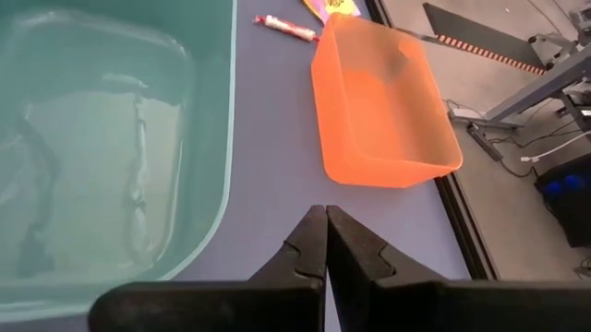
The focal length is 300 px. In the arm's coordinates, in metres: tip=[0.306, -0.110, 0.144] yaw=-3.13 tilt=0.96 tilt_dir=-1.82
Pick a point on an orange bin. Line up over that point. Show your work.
Orange bin: pixel (391, 148)
Where the gripper would land: (243, 286)
Offset right in the image: about 0.159 m
Offset up in the image: about 0.164 m
Image right, in the arm's axes = (cos(yaw), sin(yaw)) = (cos(-3.13), sin(-3.13)) = (-1.000, -0.012)
Image up, in the arm's axes = (-sin(yaw), cos(yaw)) = (0.012, -1.000)
Move = offset right * image right + offset up * image up = 0.159 * (-1.000, -0.012) + 0.164 * (0.012, -1.000) = (-0.157, -0.166) m
Goal = tip + move = (0.306, -0.110) + (-0.157, -0.166) = (0.149, -0.276) m
Length of the move = sqrt((-0.157)^2 + (-0.166)^2) = 0.228 m
Lined up before the move (within 0.02 m)? 0.228 >= 0.02, so no
